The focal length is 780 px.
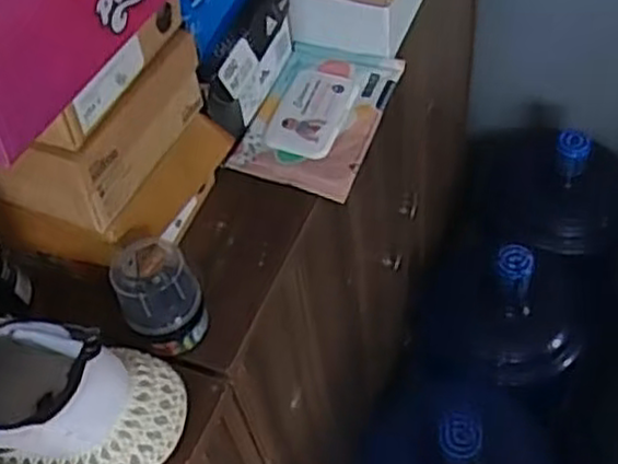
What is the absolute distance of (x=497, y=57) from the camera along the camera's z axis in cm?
134.6

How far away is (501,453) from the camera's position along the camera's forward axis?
1.000 metres

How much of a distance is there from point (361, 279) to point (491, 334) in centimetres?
37.2

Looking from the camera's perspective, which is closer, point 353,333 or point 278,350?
point 278,350

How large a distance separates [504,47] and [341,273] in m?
0.729

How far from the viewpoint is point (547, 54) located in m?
1.332

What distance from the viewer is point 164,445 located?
1.674ft

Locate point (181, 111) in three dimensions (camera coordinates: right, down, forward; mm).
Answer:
(-96, -90, 585)

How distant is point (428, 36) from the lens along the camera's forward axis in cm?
87.4

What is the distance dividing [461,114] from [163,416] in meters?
0.822

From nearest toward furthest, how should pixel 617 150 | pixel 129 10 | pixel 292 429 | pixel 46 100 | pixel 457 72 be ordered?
pixel 46 100, pixel 129 10, pixel 292 429, pixel 457 72, pixel 617 150

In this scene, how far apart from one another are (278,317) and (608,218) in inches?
30.98

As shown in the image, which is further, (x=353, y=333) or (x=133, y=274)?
(x=353, y=333)

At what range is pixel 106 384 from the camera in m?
0.477

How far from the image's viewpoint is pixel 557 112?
132.0cm

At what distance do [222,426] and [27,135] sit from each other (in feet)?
0.923

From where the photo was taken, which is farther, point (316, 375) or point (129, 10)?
point (316, 375)

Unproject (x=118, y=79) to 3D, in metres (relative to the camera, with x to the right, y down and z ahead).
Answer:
(-0.122, -0.098, 0.504)

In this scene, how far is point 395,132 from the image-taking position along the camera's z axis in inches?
33.72

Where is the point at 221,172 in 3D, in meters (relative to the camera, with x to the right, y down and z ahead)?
(-0.075, -0.051, 0.666)

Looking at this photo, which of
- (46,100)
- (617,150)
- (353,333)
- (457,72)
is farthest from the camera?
(617,150)

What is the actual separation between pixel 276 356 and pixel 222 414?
10.6 cm

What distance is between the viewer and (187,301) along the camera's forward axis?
1.790 feet
